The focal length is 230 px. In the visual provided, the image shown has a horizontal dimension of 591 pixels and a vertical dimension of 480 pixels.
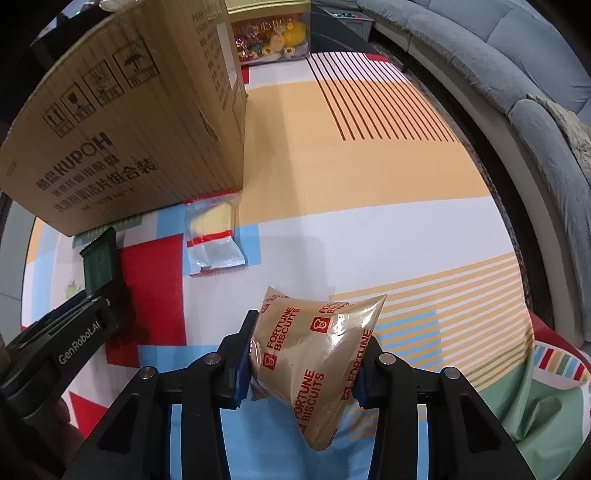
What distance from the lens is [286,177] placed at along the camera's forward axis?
0.17 m

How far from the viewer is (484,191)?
0.538ft

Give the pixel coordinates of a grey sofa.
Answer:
[517,74]

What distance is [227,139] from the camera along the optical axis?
0.420 ft

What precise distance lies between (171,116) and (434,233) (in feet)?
0.62

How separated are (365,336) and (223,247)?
0.355 ft

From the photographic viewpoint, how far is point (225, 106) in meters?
0.12

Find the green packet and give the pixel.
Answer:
[98, 264]

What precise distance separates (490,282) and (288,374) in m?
0.17

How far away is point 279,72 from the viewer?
23.2cm

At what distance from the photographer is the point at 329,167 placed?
0.17 metres

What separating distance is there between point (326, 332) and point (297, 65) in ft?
1.09

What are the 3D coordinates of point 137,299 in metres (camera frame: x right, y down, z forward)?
(-0.131, 0.037, 0.149)

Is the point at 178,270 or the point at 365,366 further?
the point at 178,270

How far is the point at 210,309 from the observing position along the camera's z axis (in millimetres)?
145

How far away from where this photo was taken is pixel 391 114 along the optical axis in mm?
197

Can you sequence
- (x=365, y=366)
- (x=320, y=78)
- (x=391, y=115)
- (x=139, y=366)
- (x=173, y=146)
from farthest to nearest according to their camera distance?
(x=320, y=78) > (x=391, y=115) > (x=139, y=366) > (x=173, y=146) > (x=365, y=366)

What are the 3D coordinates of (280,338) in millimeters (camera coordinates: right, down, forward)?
(-7, 32, 83)

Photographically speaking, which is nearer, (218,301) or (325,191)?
(218,301)
